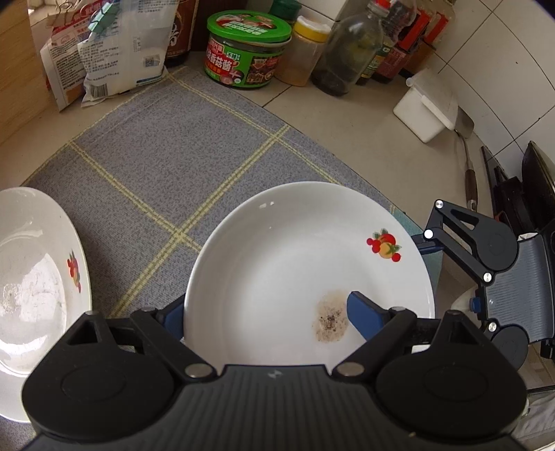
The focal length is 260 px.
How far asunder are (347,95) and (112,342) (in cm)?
43.2

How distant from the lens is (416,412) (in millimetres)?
41

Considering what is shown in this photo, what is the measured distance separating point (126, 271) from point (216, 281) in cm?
8.7

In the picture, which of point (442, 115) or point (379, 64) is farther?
point (379, 64)

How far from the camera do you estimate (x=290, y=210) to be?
0.17 metres

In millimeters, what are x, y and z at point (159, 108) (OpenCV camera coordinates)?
(-126, -135, 238)

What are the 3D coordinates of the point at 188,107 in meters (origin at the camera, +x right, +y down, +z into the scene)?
(-0.096, -0.138, 0.250)

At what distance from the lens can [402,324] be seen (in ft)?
0.28

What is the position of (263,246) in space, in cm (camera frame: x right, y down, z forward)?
(-0.8, 0.8, 16.2)

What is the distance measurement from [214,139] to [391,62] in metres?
0.40

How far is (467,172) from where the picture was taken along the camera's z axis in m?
0.40

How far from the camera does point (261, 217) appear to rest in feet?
0.50

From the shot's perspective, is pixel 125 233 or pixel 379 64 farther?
pixel 379 64

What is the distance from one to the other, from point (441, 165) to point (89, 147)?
530mm

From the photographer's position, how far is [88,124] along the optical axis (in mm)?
203

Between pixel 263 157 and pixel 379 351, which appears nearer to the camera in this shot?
pixel 379 351

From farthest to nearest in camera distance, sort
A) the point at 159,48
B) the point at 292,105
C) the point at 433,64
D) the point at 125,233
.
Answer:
the point at 433,64
the point at 292,105
the point at 159,48
the point at 125,233

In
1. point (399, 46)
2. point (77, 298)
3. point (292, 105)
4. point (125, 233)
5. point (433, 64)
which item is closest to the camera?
point (77, 298)

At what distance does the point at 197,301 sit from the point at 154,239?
0.09 meters

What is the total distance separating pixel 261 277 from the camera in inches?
6.35

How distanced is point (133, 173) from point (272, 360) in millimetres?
190

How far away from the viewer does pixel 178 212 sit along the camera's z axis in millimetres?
204

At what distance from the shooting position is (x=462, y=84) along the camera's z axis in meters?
0.51
